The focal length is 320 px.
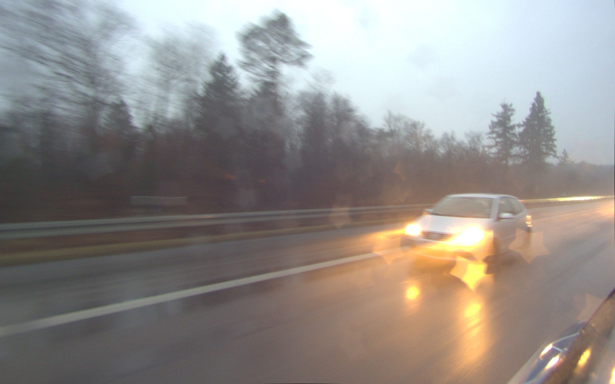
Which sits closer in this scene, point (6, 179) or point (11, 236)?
point (11, 236)

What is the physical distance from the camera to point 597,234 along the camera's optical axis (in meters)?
10.8

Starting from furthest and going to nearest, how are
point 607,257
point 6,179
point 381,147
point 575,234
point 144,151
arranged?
point 381,147
point 144,151
point 6,179
point 575,234
point 607,257

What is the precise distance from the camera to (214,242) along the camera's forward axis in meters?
9.10

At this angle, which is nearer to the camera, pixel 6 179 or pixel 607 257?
pixel 607 257

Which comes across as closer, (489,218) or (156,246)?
(489,218)

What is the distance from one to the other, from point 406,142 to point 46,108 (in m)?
62.9

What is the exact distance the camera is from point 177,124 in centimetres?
3212

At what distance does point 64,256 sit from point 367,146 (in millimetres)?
43576

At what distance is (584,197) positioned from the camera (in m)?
46.1

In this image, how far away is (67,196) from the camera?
55.8 ft

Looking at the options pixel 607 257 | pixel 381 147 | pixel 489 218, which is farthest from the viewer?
pixel 381 147

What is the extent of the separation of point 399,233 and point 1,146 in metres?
42.2

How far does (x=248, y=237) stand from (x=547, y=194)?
52.7 metres

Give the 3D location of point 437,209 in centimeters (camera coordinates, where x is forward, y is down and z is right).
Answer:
(775, 50, 326)

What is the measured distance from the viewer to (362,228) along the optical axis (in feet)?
40.8

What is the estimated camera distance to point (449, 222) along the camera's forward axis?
259 inches

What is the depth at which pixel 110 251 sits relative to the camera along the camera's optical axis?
7.81 m

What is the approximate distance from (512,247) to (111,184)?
29046 millimetres

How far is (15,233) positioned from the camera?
669 centimetres

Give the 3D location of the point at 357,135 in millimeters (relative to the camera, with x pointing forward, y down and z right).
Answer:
(49267, -7816, 8461)

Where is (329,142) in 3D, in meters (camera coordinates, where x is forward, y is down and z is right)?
(47.15, -6.49, 3.80)

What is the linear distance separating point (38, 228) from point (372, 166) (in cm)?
5151
